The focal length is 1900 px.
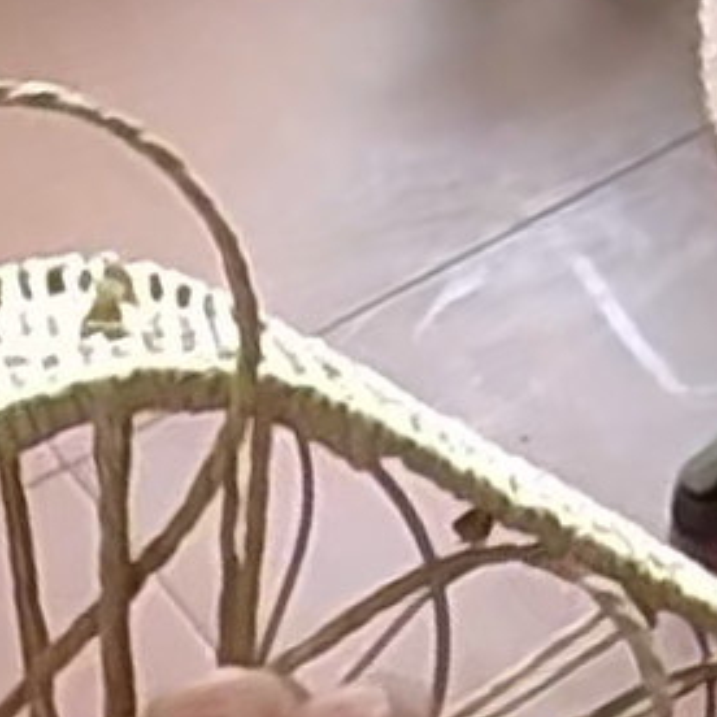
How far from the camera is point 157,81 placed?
140.3 cm

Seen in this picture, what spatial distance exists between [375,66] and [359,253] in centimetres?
19.0

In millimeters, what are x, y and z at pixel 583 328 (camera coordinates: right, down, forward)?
(146, -19, 1232)

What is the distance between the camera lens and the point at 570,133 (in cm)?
134.9

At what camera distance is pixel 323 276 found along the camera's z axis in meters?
1.250

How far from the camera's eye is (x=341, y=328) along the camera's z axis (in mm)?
1224

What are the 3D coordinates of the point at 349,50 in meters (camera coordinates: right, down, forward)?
(-0.007, -0.228, 1.402)

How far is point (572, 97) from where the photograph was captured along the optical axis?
137.9cm

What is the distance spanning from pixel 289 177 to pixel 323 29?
164 mm

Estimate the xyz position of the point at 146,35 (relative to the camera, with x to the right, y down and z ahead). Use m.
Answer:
(-0.162, -0.247, 1.455)

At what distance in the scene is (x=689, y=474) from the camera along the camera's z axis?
3.613 ft

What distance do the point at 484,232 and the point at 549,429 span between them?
16.8 cm

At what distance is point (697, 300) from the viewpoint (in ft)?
4.124

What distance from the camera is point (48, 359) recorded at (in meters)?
0.399

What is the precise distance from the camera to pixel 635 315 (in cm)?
124.7
